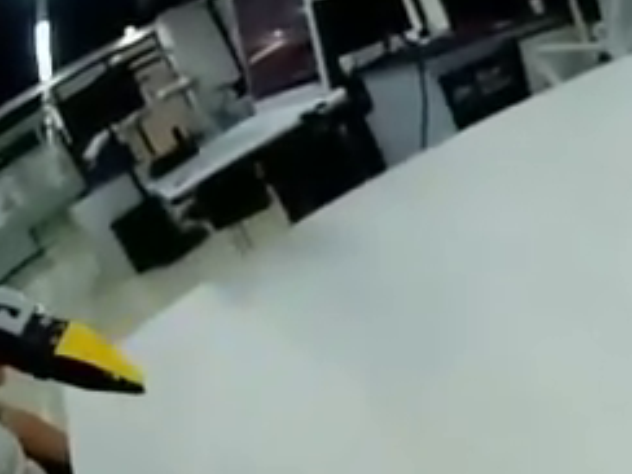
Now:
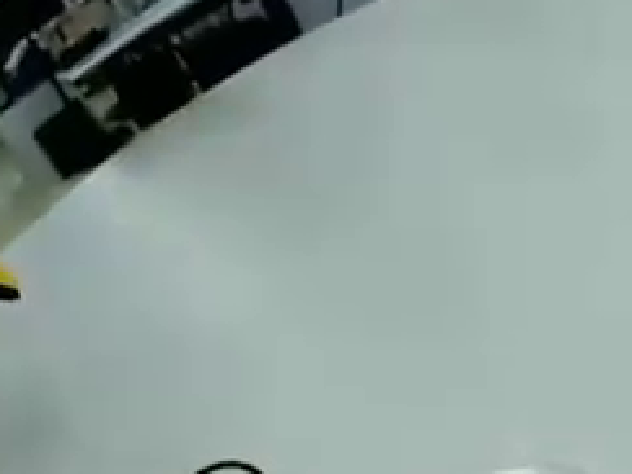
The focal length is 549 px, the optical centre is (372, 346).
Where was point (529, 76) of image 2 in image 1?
[611, 233]
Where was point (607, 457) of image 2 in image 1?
out of view
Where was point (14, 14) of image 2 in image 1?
[95, 103]
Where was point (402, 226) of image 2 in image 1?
[501, 393]
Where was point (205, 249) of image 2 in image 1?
[312, 396]
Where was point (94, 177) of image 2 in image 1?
[188, 297]
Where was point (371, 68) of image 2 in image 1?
[461, 215]
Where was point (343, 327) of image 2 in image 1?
out of view
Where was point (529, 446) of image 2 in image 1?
out of view
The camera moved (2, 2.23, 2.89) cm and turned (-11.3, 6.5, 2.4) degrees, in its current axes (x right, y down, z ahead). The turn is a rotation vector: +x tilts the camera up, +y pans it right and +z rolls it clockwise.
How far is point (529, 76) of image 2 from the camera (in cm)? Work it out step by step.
Match in image 1: (611, 233)
Lens distortion: too large to triangulate
Estimated depth ≈ 31.6 cm
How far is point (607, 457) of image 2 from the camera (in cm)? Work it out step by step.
Match in image 1: out of view, so can't triangulate
Estimated depth ≈ 14.4 cm
